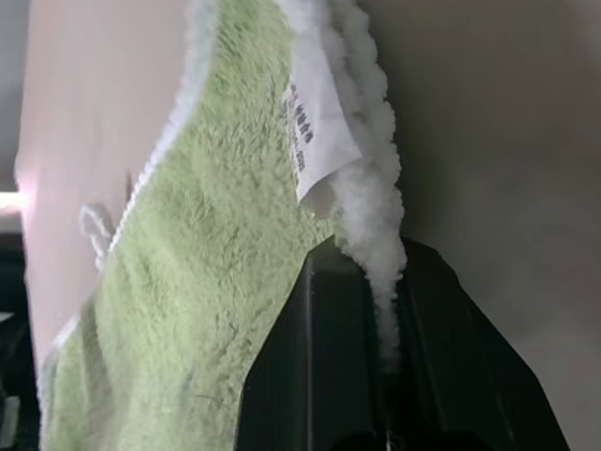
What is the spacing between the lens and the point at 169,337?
0.568ft

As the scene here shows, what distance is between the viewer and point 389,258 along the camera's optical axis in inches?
3.02

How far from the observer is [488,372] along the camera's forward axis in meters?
0.07

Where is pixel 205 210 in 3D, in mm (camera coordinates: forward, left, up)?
(146, 24, 4)

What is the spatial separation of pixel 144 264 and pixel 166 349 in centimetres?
3.0

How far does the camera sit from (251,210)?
0.13 m

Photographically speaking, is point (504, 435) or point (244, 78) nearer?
point (504, 435)

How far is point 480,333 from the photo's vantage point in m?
0.07

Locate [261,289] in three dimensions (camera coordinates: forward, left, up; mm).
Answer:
(125, 8, -13)

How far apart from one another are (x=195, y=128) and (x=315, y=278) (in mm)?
87

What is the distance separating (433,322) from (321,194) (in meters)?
0.02

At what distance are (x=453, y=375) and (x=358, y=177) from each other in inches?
1.11

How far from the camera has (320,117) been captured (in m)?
0.08

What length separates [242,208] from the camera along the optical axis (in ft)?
0.43

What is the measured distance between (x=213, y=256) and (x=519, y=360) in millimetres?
90

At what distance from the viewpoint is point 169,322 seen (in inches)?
6.80

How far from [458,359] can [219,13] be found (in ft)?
0.32

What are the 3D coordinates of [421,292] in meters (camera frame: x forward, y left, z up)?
(0.073, -0.015, -0.008)

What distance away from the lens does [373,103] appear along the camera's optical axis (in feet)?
0.28
